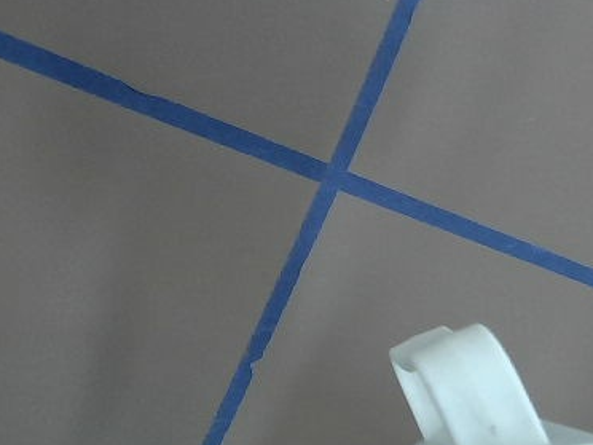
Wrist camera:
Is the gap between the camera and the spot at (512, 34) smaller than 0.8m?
Yep.
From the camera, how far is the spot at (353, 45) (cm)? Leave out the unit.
33.3
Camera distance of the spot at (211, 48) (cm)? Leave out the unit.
31.9
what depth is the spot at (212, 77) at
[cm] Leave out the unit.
32.4
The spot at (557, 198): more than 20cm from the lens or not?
Yep.
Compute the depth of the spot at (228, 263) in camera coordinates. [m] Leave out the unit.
0.352
